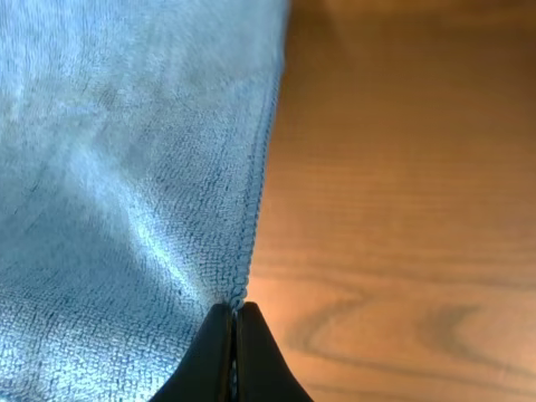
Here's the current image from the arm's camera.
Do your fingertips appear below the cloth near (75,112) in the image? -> yes
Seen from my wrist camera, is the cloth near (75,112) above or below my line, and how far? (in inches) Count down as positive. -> -1.0
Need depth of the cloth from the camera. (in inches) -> 9.2
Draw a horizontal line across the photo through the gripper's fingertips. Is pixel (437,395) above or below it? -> below
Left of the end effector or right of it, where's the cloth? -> left
